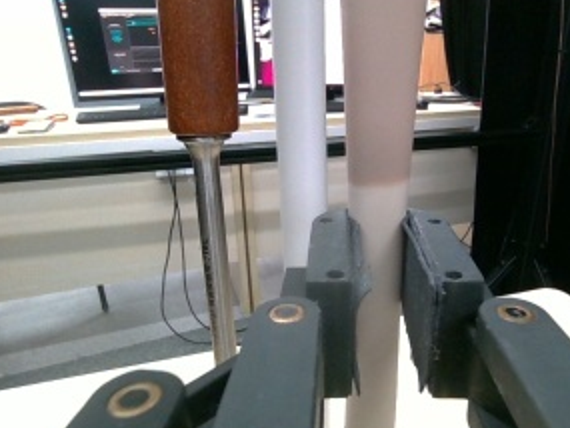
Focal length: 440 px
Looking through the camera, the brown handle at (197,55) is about 4.1 inches away.
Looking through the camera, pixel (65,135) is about 50.3 inches away.
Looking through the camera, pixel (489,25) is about 44.1 inches away.
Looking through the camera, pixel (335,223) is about 3.9 inches away.
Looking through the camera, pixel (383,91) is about 3.3 inches away.
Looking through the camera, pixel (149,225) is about 56.5 inches away.
